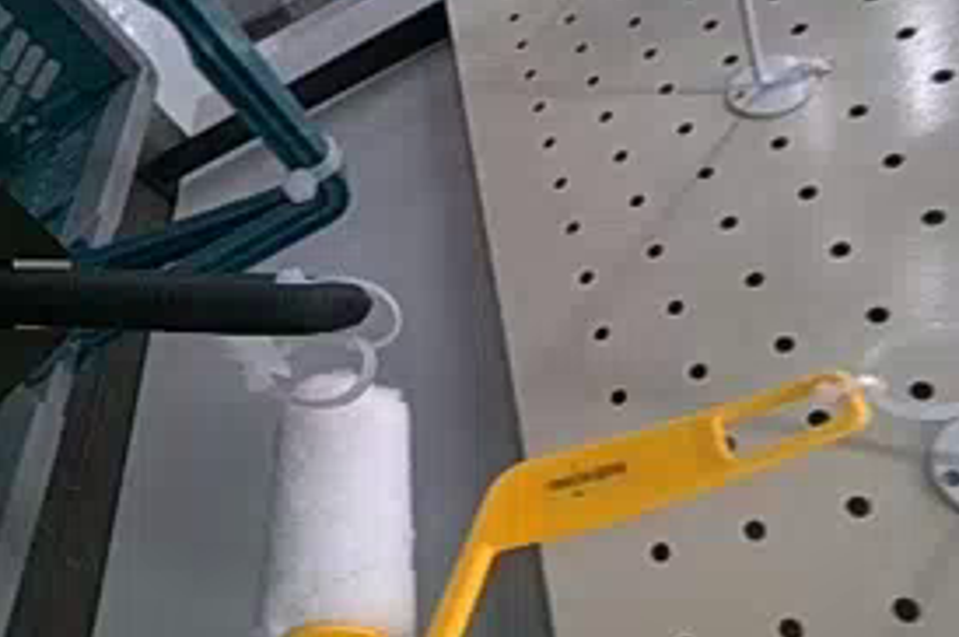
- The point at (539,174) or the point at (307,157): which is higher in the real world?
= point at (307,157)
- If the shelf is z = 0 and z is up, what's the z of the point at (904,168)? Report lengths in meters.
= 0.027
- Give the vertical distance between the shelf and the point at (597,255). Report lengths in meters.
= 0.028
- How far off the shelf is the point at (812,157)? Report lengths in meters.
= 0.027
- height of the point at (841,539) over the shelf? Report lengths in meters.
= 0.027
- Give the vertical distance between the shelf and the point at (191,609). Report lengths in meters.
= 0.000
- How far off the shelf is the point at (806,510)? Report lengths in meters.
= 0.027
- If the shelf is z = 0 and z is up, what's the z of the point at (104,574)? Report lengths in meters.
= 0.000
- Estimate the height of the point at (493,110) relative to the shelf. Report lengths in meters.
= 0.027
